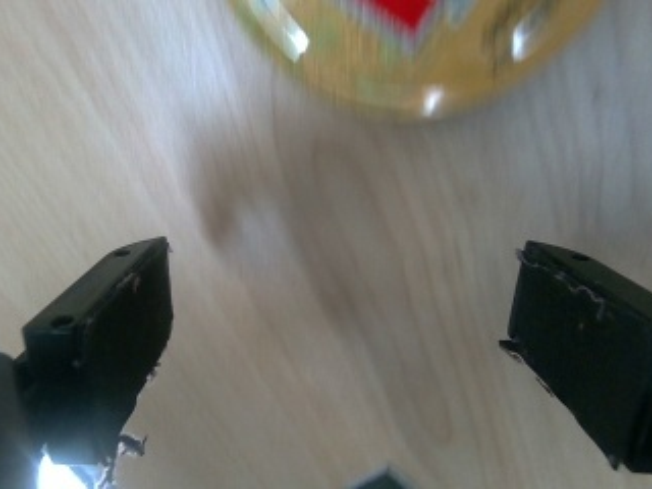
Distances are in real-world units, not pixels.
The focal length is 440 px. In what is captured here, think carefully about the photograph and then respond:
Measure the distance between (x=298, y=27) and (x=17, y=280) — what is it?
0.357 ft

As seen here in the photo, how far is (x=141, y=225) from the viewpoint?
0.385ft

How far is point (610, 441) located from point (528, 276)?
0.103 feet

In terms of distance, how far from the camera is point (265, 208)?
115 millimetres

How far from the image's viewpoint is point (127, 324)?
75mm

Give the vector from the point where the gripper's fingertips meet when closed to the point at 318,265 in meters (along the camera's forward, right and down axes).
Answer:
(0.009, -0.003, -0.003)

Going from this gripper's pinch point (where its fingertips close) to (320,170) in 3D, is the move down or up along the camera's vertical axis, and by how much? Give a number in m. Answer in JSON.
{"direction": "up", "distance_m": 0.027}

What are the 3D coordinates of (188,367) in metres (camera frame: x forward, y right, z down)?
(0.138, -0.044, 0.039)

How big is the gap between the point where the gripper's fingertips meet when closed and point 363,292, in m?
0.016

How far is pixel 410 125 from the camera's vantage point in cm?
10.5

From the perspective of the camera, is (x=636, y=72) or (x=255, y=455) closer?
(x=636, y=72)

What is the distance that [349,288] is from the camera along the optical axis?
12.4 cm

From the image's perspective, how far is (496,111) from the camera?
0.339 feet

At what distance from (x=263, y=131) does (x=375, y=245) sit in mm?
41

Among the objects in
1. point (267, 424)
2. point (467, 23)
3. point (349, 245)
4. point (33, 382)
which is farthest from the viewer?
point (267, 424)

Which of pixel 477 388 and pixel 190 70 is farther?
pixel 477 388

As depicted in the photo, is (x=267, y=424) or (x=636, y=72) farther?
(x=267, y=424)

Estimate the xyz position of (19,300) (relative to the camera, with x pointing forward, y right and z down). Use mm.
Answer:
(129, -95, 17)

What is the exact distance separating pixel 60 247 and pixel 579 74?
138 millimetres

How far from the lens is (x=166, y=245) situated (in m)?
0.093

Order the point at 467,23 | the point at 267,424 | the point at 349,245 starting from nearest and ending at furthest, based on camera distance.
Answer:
the point at 467,23 < the point at 349,245 < the point at 267,424

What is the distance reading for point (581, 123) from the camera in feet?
0.342

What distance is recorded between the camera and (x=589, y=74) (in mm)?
100

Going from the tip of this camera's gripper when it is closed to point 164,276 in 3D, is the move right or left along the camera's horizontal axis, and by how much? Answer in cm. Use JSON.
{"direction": "left", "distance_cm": 3.5}

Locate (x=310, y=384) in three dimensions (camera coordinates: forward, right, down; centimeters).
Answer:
(14.0, -0.5, 4.4)

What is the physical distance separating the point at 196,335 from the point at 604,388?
0.338 feet

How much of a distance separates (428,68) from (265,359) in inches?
3.66
